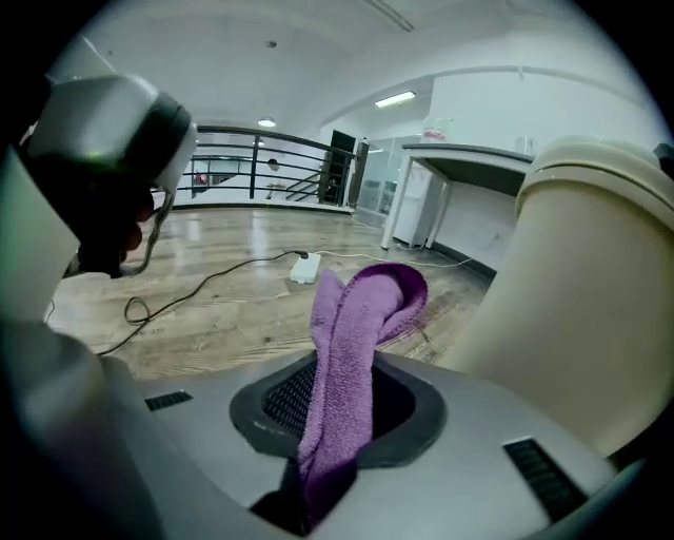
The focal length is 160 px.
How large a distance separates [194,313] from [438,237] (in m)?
1.881

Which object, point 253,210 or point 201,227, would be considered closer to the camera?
point 201,227

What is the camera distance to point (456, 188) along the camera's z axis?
121.0cm

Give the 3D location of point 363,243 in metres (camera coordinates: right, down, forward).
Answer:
(0.181, -0.222, 1.193)

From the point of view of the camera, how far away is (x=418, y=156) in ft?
2.671

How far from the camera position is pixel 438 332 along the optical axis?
0.441 meters

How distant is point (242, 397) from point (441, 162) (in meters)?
1.319

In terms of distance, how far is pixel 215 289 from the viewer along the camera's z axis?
16.95 inches

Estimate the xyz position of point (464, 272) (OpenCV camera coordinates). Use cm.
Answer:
(100.7, 0.3, 109.4)

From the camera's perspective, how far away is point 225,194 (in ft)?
5.938

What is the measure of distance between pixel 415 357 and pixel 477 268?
1.369 meters

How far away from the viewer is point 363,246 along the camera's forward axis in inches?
43.86

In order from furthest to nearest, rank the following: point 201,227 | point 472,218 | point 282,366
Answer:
point 472,218 > point 201,227 > point 282,366

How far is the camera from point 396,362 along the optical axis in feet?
0.259

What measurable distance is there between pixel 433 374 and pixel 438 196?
5.670 feet

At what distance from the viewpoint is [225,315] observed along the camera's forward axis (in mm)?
357

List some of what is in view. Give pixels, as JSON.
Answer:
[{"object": "cloth", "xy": [354, 348]}, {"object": "bin", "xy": [574, 316]}]

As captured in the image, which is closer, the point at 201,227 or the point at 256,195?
the point at 201,227
